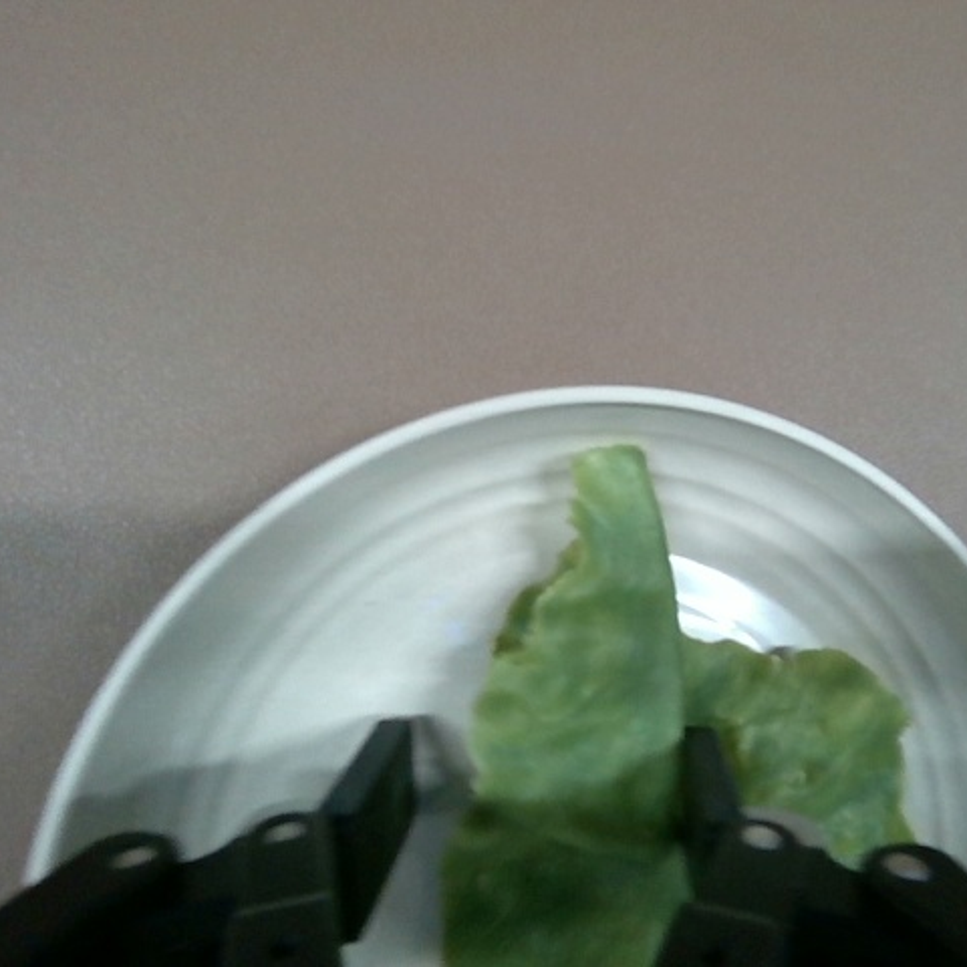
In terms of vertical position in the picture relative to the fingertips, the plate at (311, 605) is further up.
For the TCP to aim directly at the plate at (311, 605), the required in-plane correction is 45 mm left and 42 mm up.
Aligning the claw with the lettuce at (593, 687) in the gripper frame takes 10 mm right and 29 mm up.
